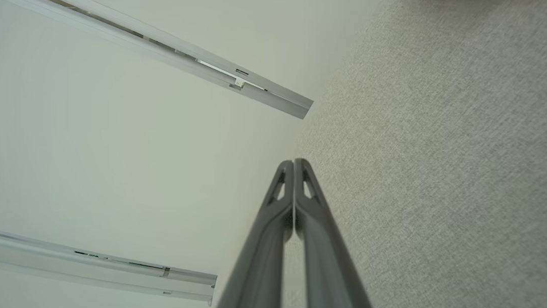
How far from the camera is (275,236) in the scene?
71mm

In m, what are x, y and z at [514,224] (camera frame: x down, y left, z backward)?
(0.037, -0.126, -0.121)

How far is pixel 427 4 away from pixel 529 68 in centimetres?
13.8

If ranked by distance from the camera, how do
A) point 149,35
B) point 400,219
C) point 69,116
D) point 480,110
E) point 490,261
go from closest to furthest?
1. point 490,261
2. point 480,110
3. point 400,219
4. point 149,35
5. point 69,116

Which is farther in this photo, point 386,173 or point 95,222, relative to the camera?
point 95,222

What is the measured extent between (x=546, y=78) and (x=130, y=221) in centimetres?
126.5

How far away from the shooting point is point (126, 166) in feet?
3.000

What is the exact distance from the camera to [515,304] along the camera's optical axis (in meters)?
0.113

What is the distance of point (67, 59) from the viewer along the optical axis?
694 millimetres

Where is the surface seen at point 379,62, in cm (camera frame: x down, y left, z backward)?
(-10.4, -12.0, -27.5)

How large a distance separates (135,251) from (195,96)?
873 mm

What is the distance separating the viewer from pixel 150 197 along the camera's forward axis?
100.8 centimetres

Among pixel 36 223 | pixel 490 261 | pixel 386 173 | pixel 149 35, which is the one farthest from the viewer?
pixel 36 223

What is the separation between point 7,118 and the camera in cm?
79.1

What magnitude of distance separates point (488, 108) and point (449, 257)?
9.6cm

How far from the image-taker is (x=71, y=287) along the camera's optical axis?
111.7 centimetres

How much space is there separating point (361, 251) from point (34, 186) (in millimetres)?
1238

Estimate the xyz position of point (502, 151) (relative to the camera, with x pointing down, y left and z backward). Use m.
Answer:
(-0.001, -0.132, -0.135)

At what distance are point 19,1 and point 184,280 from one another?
4.121 feet

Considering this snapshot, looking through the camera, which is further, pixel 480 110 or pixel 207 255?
pixel 207 255

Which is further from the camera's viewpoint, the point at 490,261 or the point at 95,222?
the point at 95,222

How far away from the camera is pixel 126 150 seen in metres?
0.878

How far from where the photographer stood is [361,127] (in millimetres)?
261
